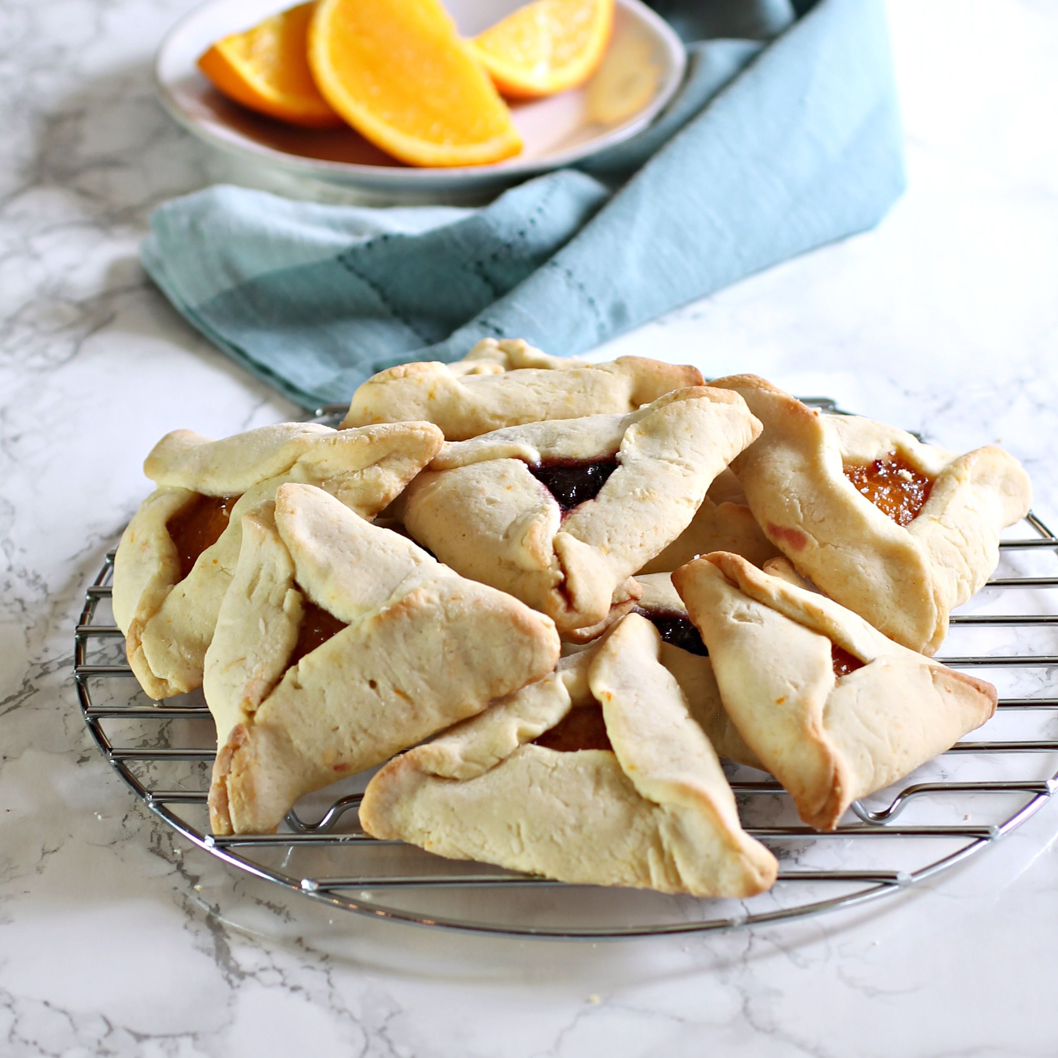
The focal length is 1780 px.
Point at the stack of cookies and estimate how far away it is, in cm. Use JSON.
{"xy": [564, 613], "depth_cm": 35.8}
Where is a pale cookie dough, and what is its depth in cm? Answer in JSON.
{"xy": [579, 789], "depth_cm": 33.6}
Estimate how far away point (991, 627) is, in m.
0.417
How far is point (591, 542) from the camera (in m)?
0.366
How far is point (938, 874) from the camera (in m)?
0.354
